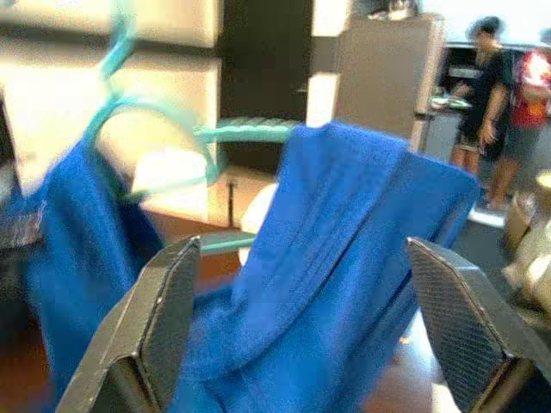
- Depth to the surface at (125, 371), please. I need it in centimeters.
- Approximately 6.7 centimeters.
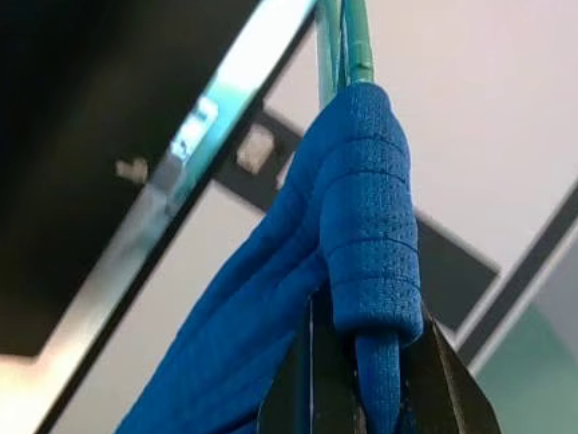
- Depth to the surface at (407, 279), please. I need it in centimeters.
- Approximately 7.9 centimeters.
